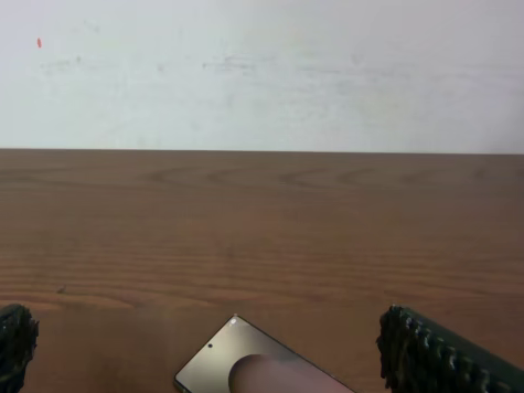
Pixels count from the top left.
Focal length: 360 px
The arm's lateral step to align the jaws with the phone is 2.7 centimetres right.
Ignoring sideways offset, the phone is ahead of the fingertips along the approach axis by 11.1 centimetres.
